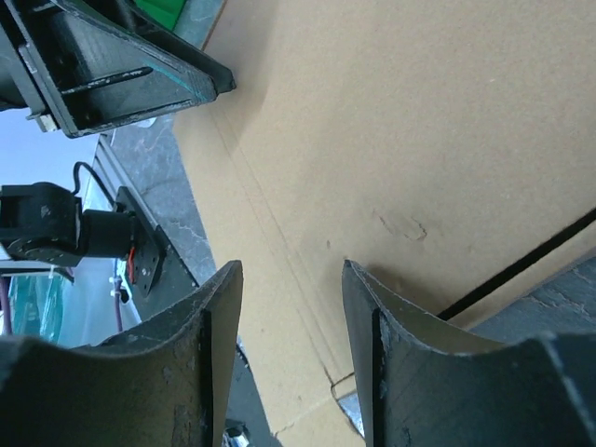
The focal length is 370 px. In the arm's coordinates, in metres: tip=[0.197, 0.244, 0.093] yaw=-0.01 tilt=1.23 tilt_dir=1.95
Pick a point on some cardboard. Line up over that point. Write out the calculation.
Cardboard: at (411, 139)
Where the gripper would land: (328, 270)
Offset right in the picture ≈ 0.046 m
Offset up in the picture ≈ 0.047 m
Picture right, in the arm's axes = (cos(yaw), sin(yaw)) = (cos(-0.01), sin(-0.01)) = (1.000, -0.010)
Picture up, in the arm's axes = (-sin(yaw), cos(yaw)) = (0.010, 1.000)
Move = offset right · picture right + offset up · picture up = 0.046 · (1.000, -0.010) + 0.047 · (0.010, 1.000) = (0.046, 0.047) m
Goal = tip + move = (0.197, 0.244) + (0.046, 0.047) = (0.243, 0.291) m
Length of the move = √(0.046² + 0.047²) = 0.066 m
Lined up before moving (within 0.02 m)? 0.066 ≥ 0.02, so no
